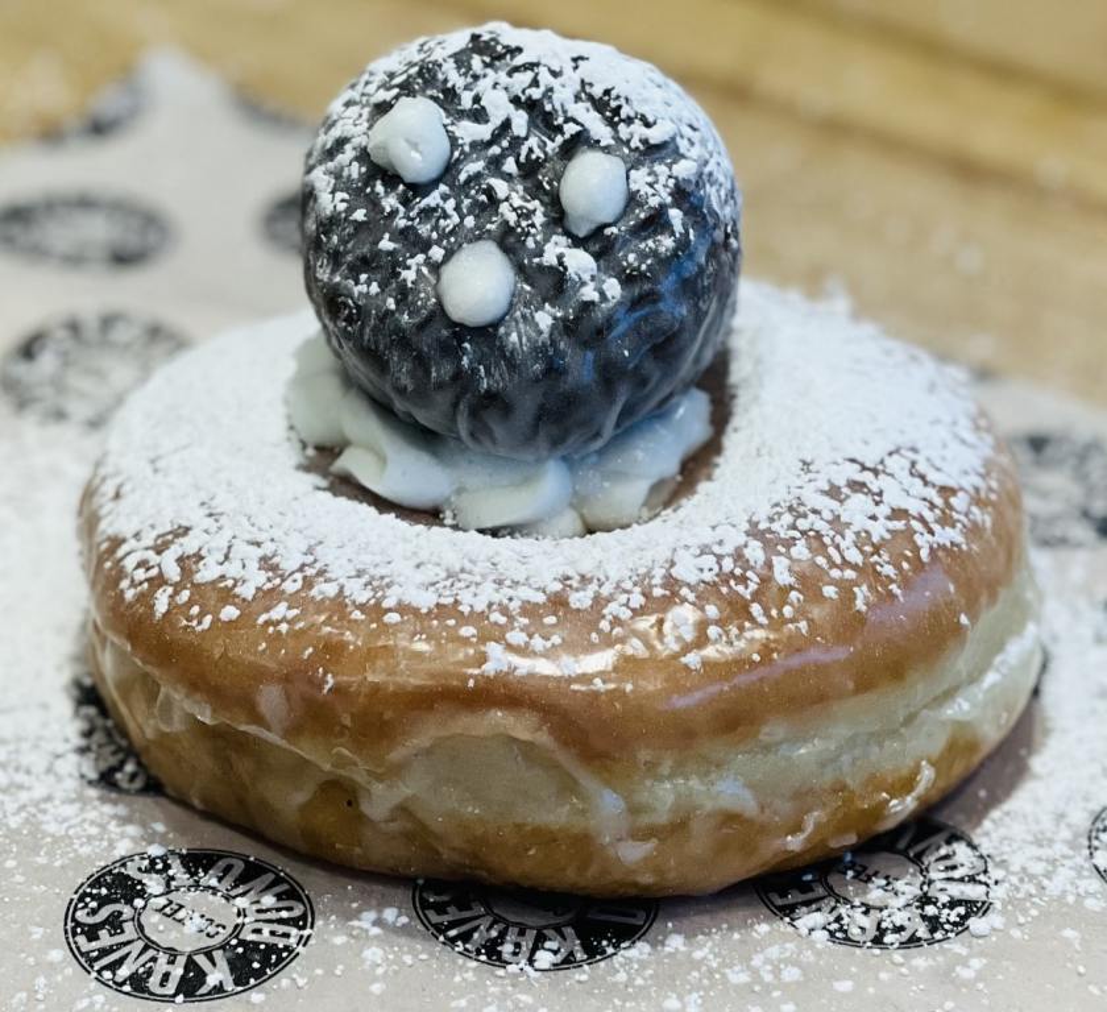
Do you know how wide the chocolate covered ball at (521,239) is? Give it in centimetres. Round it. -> 5 centimetres.
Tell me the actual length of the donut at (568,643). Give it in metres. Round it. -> 0.10 metres.
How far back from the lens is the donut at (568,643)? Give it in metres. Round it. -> 0.25 metres.
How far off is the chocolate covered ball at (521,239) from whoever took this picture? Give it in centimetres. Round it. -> 26 centimetres.
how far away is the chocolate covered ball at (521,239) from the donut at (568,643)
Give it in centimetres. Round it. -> 4 centimetres.
